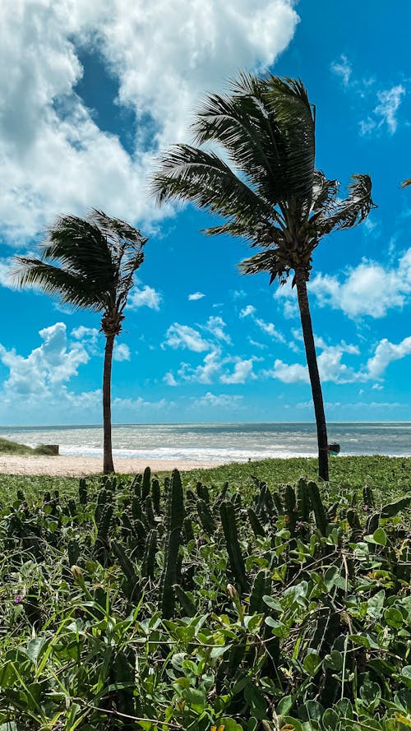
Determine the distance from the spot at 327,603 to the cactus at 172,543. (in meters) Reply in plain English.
A string stretched from the spot at 327,603 to the cactus at 172,543 would measure 0.74 m.
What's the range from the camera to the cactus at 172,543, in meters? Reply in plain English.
From the viewpoint of this photo, the cactus at 172,543 is 2.58 m away.
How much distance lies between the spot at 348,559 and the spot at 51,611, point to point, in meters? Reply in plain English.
The distance from the spot at 348,559 to the spot at 51,611 is 1.40 m.
